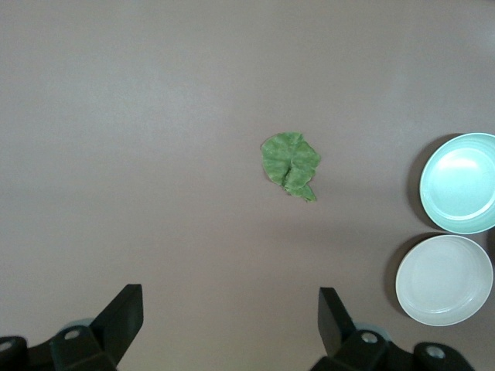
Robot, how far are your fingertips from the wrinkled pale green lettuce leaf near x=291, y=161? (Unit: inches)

17.2 in

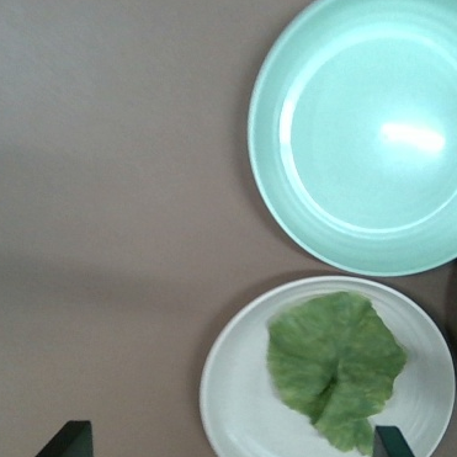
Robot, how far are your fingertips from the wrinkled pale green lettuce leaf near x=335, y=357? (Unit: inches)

8.4 in

